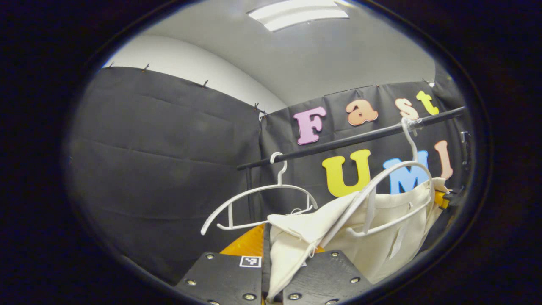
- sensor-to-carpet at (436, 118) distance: Not in frame.
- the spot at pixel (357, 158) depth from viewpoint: 0.75m.
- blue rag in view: No.
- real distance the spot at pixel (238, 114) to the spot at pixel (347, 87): 2.34m.
